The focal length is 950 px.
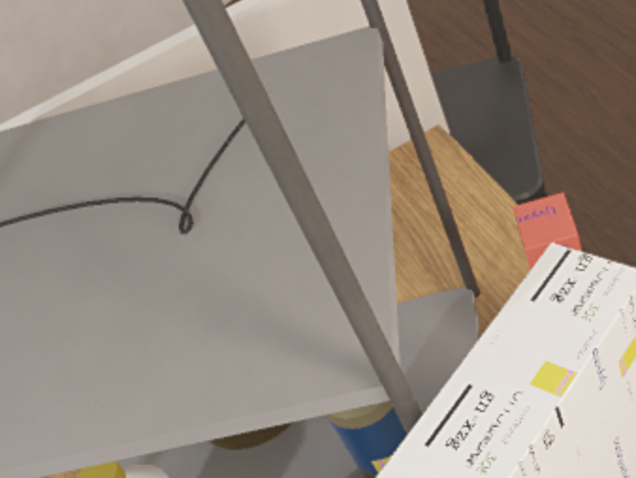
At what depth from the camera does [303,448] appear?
2.609 feet

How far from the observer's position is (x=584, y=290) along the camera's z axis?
45.5 cm

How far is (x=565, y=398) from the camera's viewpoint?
41.8 centimetres

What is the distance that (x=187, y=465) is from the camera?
828mm

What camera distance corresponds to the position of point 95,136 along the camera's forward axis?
698 mm
